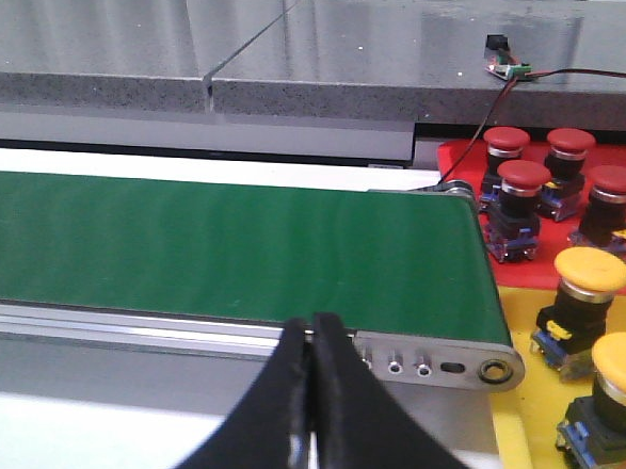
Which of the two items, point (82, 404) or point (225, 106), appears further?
point (225, 106)

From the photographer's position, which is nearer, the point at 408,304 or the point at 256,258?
the point at 408,304

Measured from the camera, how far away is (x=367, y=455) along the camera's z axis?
0.217 feet

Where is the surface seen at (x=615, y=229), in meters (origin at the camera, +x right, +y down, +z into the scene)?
(0.224, -0.004, 0.394)

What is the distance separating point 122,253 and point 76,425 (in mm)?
100

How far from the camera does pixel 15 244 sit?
1.085 feet

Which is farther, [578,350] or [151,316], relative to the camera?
[578,350]

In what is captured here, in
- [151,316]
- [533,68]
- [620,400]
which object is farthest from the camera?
[533,68]

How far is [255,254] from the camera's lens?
1.055 feet

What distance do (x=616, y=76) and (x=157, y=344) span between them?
513mm

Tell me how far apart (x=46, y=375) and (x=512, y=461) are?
0.889ft

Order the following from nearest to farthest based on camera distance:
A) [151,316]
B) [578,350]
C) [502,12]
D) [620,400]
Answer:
[620,400], [151,316], [578,350], [502,12]

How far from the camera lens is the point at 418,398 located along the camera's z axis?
1.044 ft

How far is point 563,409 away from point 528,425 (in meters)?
0.03

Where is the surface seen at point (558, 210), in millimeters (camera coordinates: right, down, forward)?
(217, -22, 470)

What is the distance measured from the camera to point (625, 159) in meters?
0.54

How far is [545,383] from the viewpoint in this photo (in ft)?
1.05

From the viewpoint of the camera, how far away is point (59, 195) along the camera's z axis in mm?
386

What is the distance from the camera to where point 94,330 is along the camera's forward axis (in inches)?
11.14

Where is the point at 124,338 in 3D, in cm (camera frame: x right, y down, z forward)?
(-10.0, 5.5, 28.1)

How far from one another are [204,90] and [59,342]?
33.8cm

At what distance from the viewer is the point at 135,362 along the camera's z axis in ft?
1.11

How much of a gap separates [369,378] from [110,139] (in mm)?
609
